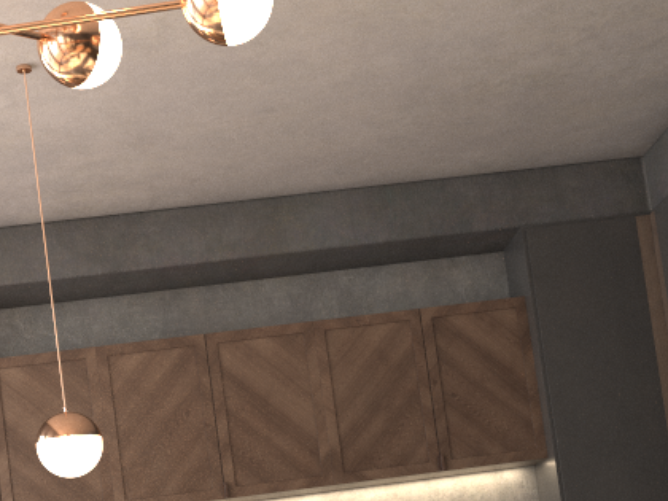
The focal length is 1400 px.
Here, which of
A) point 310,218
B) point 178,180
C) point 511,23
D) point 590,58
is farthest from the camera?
point 310,218

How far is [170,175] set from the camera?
22.5ft

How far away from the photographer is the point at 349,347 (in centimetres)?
737

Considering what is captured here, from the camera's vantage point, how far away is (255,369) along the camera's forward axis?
23.9 feet

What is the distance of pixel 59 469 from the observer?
4.98m

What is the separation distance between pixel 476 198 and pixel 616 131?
792 millimetres

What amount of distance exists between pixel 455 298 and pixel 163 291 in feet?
5.26

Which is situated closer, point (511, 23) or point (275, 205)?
point (511, 23)

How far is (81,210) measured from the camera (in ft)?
23.6

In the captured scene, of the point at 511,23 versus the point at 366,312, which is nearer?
the point at 511,23

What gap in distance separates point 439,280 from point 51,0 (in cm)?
342

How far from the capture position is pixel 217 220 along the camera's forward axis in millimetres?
7345

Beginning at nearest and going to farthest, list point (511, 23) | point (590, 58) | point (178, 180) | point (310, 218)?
point (511, 23) < point (590, 58) < point (178, 180) < point (310, 218)

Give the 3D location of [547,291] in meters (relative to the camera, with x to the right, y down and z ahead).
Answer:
(1.10, 0.22, 7.35)

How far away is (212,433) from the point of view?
719cm

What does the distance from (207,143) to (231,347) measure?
1.26 metres

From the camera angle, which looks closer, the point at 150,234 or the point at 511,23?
the point at 511,23

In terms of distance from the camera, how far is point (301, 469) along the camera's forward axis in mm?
7177

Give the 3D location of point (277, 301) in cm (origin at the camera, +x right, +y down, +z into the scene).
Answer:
(-31, 28, 775)

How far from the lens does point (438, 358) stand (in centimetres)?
738

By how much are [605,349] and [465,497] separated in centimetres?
110

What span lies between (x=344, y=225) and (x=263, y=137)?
101 centimetres

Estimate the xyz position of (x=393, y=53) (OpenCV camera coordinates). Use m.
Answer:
(0.24, -0.76, 5.80)
